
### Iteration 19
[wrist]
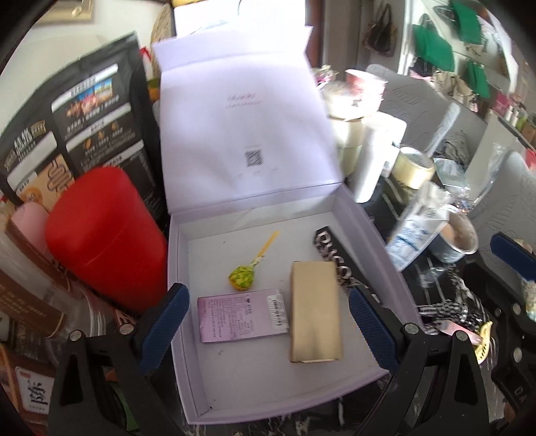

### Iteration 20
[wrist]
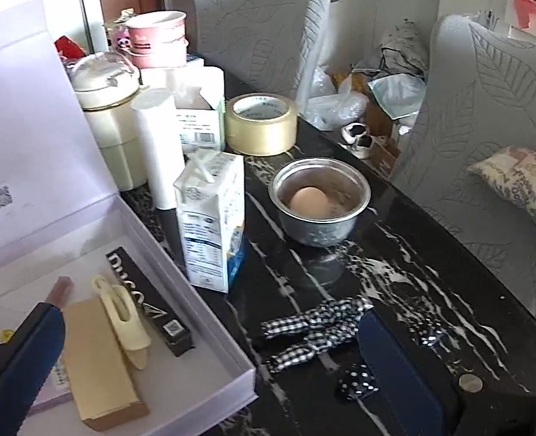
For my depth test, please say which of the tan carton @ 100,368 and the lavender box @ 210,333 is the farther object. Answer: lavender box
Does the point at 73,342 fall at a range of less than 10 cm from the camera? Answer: no
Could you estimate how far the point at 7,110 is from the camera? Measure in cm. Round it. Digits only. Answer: 29
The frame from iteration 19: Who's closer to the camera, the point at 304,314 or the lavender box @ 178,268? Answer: point at 304,314
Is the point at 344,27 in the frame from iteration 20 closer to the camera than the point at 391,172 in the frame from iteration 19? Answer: no
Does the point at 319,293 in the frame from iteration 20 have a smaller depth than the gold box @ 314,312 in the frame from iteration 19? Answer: no
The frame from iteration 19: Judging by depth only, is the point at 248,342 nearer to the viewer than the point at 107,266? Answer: no
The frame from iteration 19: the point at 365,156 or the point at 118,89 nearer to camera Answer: point at 118,89
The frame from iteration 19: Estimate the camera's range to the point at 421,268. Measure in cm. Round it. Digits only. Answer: 23
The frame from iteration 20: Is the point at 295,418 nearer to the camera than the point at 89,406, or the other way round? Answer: point at 89,406
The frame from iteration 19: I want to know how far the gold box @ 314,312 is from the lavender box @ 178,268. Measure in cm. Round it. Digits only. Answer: 15
